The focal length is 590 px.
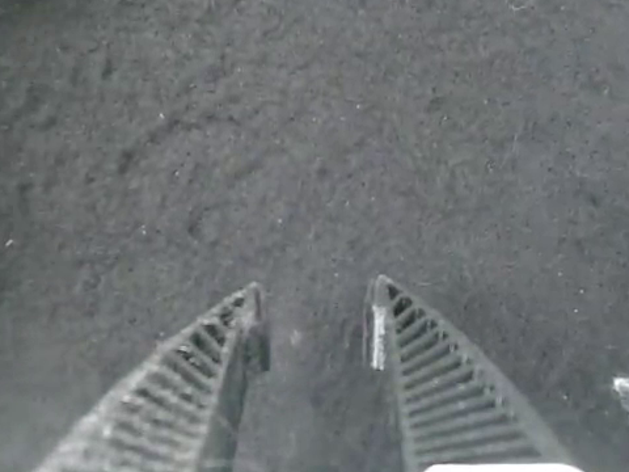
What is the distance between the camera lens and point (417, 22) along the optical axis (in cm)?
19.3

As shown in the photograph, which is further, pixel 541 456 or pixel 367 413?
pixel 367 413

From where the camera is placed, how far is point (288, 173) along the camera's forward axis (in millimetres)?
176

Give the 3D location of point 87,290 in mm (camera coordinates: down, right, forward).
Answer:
(15, -62, 163)

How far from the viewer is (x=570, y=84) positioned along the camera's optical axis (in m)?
0.189

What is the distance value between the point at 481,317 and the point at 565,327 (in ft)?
0.078

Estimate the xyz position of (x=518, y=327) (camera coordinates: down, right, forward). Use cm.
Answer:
(2.5, 5.7, 16.7)

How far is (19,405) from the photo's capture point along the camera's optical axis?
154 mm

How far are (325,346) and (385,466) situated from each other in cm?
3.4

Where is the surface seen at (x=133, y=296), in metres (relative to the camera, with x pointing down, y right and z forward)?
(0.017, -0.050, 0.163)

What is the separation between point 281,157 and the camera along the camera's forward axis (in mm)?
177

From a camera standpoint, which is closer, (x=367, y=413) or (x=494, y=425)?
(x=494, y=425)

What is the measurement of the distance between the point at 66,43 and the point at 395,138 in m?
0.105

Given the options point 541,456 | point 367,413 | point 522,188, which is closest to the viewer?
point 541,456

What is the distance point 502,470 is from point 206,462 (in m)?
0.043

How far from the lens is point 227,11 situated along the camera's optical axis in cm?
19.0

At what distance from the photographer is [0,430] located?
153mm

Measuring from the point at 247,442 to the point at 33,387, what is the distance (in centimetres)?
5.7

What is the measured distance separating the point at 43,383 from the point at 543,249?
0.142 meters

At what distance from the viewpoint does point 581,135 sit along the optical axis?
0.184 meters

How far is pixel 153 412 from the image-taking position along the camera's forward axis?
0.095 metres

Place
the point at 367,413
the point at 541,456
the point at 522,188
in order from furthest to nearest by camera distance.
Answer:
1. the point at 522,188
2. the point at 367,413
3. the point at 541,456

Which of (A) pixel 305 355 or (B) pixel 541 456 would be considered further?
(A) pixel 305 355
